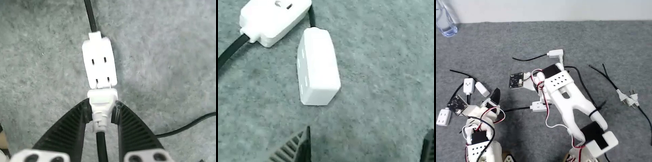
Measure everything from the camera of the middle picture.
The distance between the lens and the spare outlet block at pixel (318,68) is 0.157 meters.
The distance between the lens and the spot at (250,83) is 0.165 meters.
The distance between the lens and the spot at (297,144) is 0.109 meters.
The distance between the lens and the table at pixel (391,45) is 0.245 meters.
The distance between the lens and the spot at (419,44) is 0.266 meters.
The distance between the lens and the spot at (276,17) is 0.172 meters.
